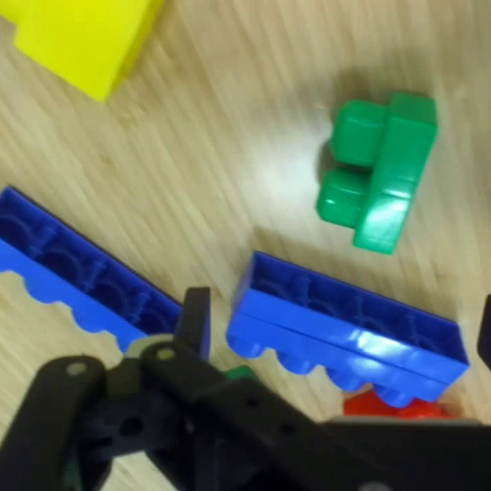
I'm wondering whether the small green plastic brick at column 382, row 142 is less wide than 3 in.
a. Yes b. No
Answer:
a.
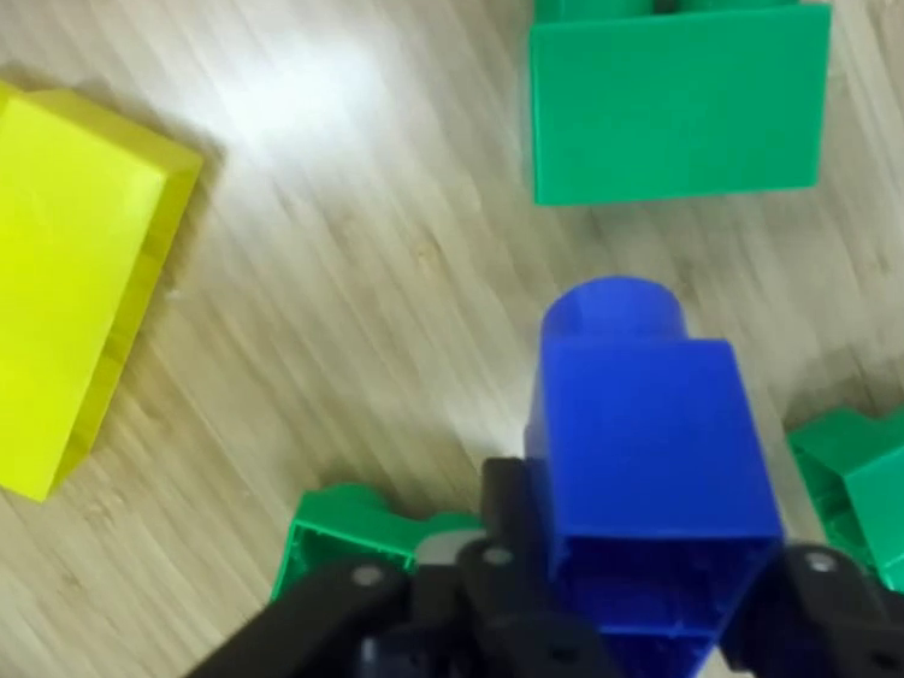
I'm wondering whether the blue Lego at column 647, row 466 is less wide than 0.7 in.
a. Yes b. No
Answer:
b.
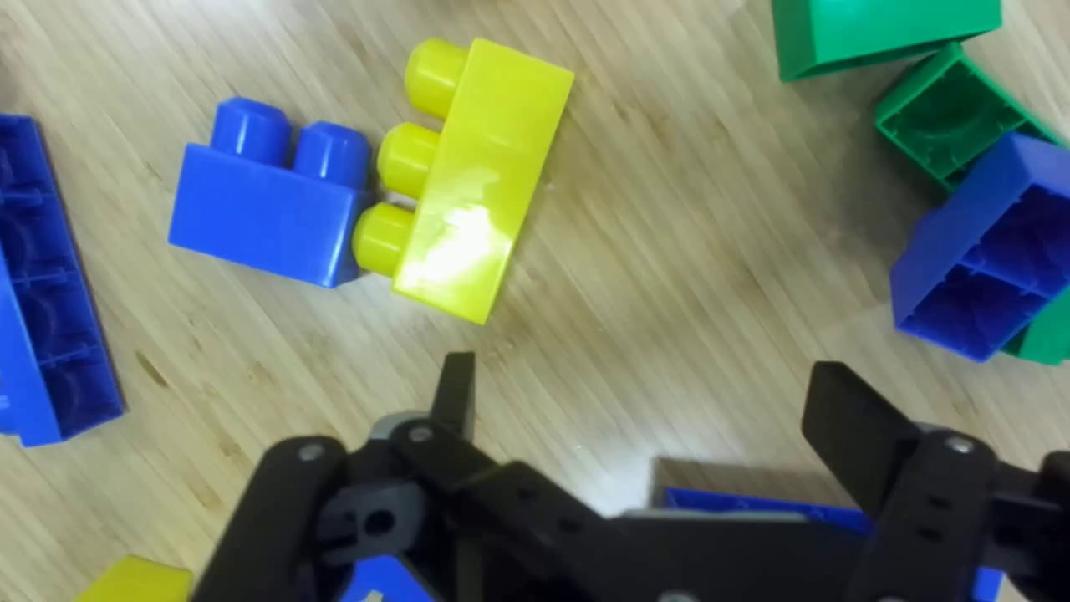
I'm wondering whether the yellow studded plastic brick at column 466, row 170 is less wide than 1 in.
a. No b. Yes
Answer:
a.
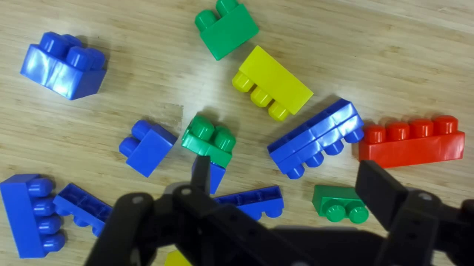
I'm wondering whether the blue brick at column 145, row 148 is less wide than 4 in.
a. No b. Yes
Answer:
b.
